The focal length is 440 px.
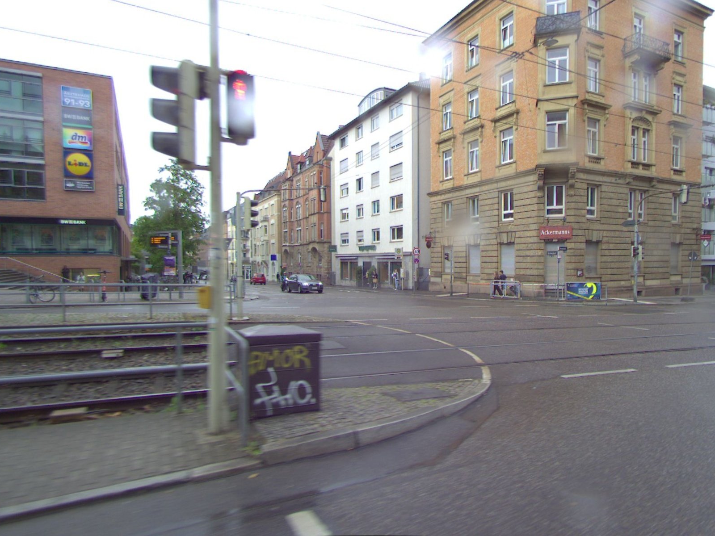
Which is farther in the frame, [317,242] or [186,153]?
[317,242]

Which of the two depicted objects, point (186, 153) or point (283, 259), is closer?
point (186, 153)

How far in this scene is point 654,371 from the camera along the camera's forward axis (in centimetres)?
683

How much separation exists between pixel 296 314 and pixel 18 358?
662 centimetres

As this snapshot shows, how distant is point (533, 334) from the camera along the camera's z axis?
34.0 feet

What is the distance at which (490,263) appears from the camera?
1174 inches

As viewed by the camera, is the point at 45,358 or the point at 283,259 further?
the point at 283,259

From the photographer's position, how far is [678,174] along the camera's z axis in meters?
30.3

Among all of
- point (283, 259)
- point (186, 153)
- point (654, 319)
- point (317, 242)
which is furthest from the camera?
point (283, 259)

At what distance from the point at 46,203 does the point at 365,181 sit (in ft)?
91.4

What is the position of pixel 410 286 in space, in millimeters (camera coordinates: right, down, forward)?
(4811, 1639, 39123)

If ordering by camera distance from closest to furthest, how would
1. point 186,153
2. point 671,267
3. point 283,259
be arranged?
point 186,153 < point 671,267 < point 283,259

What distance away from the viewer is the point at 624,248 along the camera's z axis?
27.7 metres

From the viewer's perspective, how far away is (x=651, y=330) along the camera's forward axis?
11.3 m

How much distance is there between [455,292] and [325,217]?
29998mm

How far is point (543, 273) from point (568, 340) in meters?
18.1

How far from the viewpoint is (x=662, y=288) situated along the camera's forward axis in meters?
29.5

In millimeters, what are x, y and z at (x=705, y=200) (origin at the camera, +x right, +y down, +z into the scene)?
(29613, -5502, 36215)

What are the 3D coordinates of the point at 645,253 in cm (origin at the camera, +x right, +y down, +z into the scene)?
(1933, -95, 2872)

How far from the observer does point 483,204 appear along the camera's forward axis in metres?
30.3

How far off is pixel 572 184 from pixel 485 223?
627cm

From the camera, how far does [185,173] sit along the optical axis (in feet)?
12.8

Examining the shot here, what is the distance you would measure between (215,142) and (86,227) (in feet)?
136
